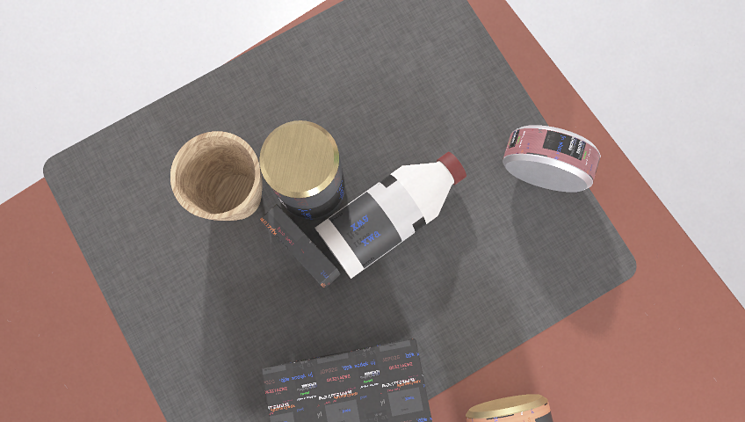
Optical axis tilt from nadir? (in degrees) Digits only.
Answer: 10
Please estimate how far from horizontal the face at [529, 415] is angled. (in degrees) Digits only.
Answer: 18
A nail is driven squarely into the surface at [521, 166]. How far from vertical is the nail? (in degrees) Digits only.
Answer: 90
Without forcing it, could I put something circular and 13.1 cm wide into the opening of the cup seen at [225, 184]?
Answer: Nope.
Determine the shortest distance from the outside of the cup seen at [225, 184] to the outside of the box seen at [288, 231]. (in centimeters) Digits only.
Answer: 1.3
